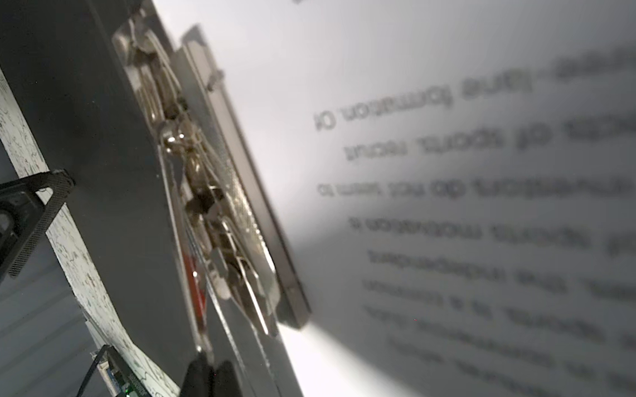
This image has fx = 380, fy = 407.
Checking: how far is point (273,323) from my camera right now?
11.7 cm
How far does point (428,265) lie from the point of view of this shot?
7.2 cm
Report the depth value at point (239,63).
7.2 cm
